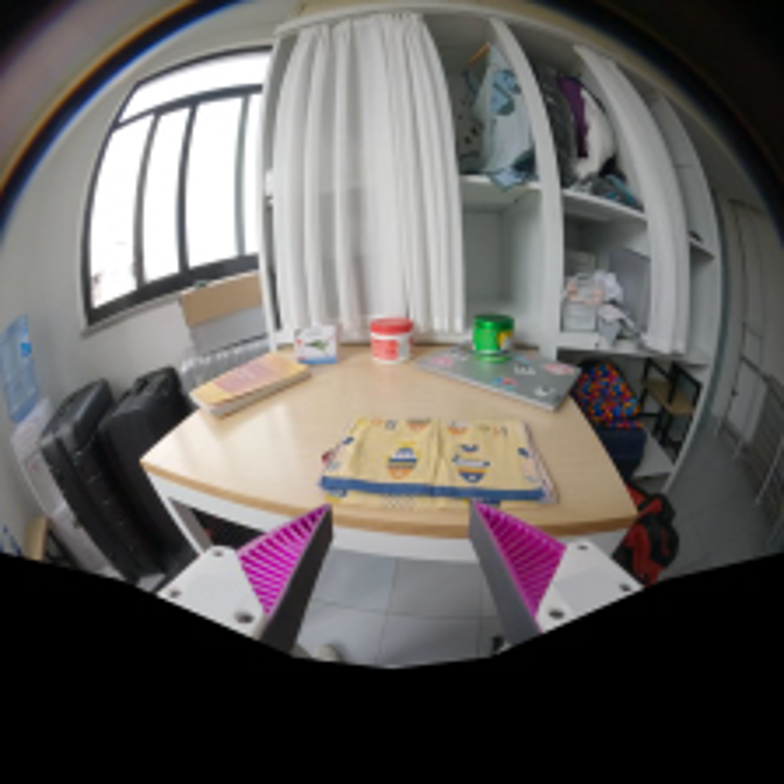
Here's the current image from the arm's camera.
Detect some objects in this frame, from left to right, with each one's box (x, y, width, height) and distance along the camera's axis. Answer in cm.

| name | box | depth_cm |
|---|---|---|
| cardboard box | [178, 273, 84, 56] | 93.9 |
| yellow book | [189, 354, 123, 62] | 61.6 |
| small white box | [294, 326, 42, 38] | 69.9 |
| folded yellow cloth | [322, 416, 228, 84] | 36.1 |
| red and white container | [371, 318, 42, 46] | 66.0 |
| gray laptop | [416, 343, 165, 67] | 53.3 |
| green container | [472, 315, 42, 39] | 60.4 |
| small white box | [564, 248, 34, 28] | 99.0 |
| small white box | [564, 301, 34, 31] | 71.7 |
| colorful backpack | [570, 360, 70, 70] | 85.0 |

